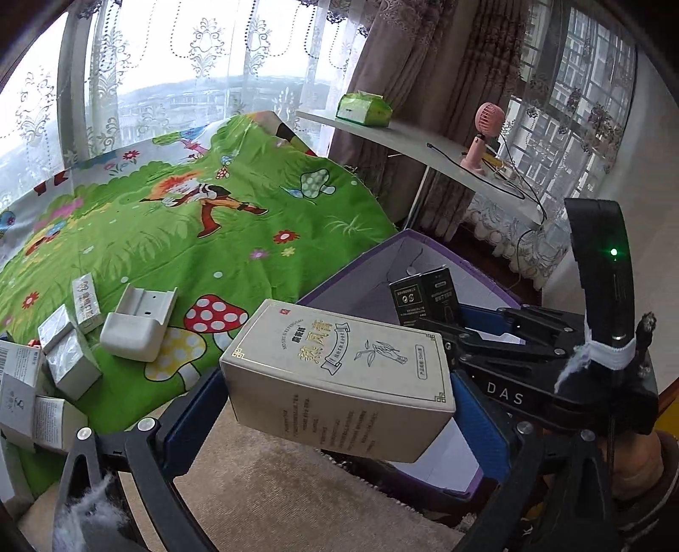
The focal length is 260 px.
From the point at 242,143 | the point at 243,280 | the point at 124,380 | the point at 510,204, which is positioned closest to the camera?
the point at 124,380

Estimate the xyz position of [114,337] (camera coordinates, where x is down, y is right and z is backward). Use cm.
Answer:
(3.7, -18.9, -16.3)

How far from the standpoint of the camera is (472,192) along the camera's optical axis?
126.8cm

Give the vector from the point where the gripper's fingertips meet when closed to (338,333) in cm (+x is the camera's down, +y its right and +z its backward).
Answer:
(-1.7, 0.2, 1.5)

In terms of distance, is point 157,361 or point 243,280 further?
point 243,280

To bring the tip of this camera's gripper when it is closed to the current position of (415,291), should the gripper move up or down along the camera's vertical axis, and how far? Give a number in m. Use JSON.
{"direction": "up", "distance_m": 0.037}

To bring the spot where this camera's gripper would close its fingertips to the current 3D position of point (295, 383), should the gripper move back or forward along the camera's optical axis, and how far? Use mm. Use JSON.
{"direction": "back", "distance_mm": 39}

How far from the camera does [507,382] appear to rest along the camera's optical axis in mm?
101

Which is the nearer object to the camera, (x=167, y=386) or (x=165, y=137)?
(x=167, y=386)

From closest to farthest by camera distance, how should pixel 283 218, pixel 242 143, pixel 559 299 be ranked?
1. pixel 283 218
2. pixel 242 143
3. pixel 559 299

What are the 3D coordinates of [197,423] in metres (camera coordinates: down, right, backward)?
(0.046, -0.049, -0.076)

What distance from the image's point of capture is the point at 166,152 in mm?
467

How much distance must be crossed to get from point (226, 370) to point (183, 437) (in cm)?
3.5

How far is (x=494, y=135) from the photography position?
45.4 cm

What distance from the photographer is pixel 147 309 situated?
21.4cm

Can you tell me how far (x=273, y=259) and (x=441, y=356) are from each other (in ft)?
0.771

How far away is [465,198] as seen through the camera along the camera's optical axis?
1309 mm

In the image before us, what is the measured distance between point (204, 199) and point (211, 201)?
0.012m

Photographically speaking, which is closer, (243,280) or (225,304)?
(225,304)

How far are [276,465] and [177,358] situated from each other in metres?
0.129

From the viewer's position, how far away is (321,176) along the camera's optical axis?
1.348 feet

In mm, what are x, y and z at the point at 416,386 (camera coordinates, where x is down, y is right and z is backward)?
(36, 32, -95)

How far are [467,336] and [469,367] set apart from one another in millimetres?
28

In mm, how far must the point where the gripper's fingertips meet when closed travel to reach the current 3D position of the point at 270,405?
42

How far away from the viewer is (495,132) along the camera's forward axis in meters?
0.448

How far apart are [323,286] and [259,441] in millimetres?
172

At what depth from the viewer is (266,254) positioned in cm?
30.4
